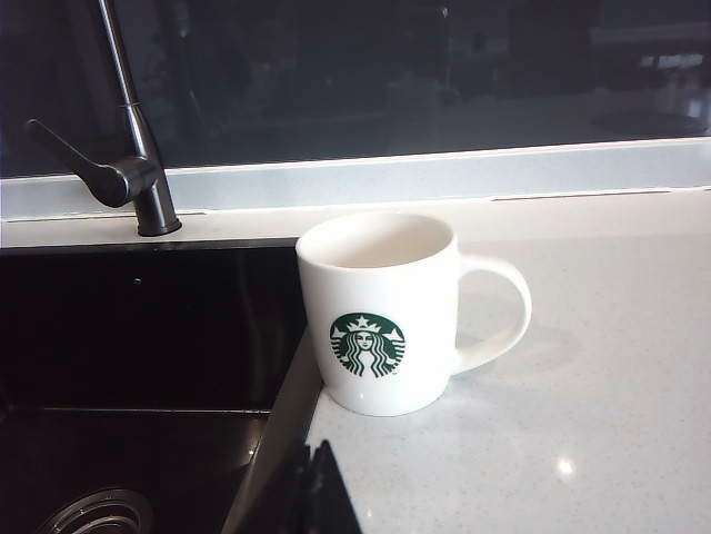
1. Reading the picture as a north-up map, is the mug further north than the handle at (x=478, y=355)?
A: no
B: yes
B
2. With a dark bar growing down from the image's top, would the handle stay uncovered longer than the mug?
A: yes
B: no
A
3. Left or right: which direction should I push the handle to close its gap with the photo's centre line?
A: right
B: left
B
